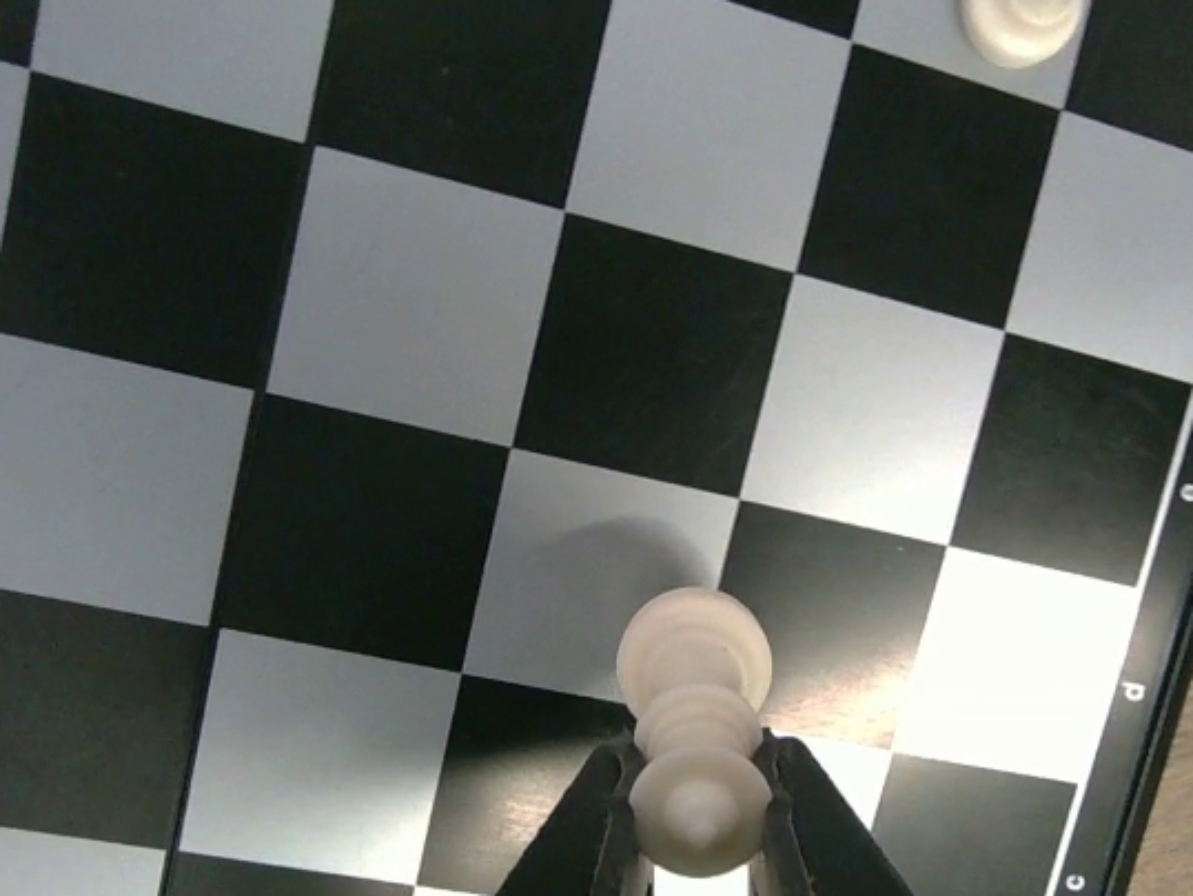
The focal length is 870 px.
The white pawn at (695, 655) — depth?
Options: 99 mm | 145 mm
99 mm

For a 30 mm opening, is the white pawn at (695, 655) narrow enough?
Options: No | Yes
Yes

